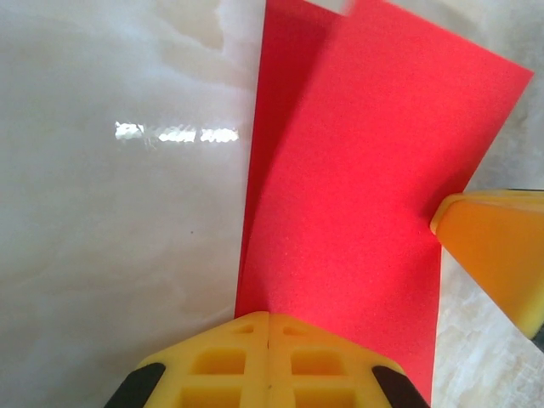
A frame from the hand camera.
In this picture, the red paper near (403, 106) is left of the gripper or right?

For the red paper near (403, 106), it's right.

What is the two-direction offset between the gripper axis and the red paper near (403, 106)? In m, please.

It's 0.038 m to the right and 0.056 m up in the gripper's frame.

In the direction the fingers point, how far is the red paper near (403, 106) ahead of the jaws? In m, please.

0.030 m or so.

